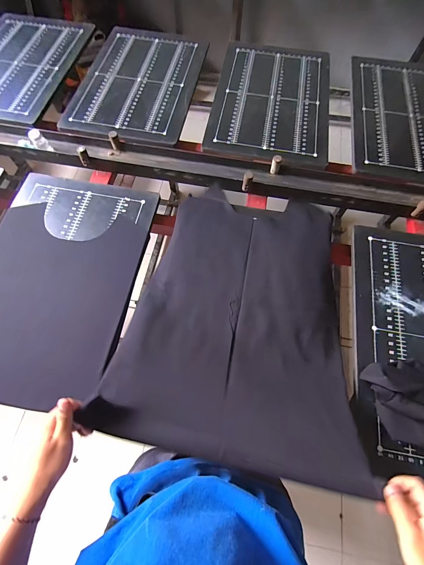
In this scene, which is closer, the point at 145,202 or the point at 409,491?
the point at 409,491

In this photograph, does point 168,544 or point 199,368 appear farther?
point 199,368

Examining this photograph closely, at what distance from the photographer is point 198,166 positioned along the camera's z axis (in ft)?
2.73

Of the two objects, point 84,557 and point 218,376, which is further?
point 218,376

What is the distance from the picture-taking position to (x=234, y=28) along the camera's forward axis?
5.925 feet

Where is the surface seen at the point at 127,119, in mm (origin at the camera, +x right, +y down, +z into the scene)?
(-287, -554, 928)

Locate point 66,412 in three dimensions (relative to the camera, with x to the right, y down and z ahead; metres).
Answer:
(-0.220, 0.197, 0.412)

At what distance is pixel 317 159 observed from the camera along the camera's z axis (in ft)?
2.86

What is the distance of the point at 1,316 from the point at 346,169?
1085 millimetres

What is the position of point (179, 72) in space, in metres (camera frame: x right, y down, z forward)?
(-0.123, -0.805, 1.047)

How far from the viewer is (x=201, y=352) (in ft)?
1.96

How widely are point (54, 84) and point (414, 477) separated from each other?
4.835 feet

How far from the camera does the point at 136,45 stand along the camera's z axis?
1.12 metres

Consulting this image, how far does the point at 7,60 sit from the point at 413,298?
5.471 ft

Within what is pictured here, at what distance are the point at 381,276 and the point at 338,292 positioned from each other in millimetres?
134

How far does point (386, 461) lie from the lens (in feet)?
1.78

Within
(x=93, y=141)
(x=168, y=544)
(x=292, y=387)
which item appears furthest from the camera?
(x=93, y=141)

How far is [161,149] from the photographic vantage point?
87.3cm

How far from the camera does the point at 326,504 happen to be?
1.27 meters

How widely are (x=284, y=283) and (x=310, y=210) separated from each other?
0.25m

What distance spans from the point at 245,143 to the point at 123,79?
22.64 inches

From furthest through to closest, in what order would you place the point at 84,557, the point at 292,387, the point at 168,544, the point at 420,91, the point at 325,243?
the point at 420,91 → the point at 325,243 → the point at 292,387 → the point at 84,557 → the point at 168,544

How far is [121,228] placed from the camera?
75.5 cm
